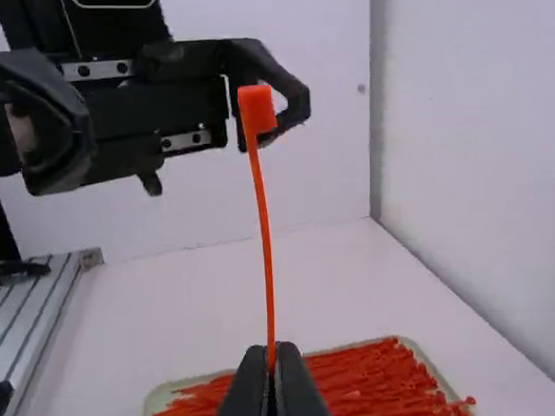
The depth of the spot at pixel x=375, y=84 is 899 millimeters.
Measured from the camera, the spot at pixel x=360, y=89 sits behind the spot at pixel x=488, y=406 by 399 millimeters.
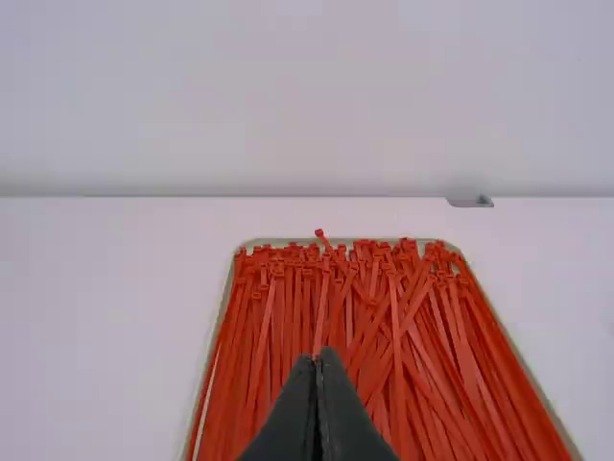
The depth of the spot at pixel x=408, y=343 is 310 millimeters.
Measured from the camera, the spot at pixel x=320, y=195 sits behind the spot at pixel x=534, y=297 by 202 millimeters.
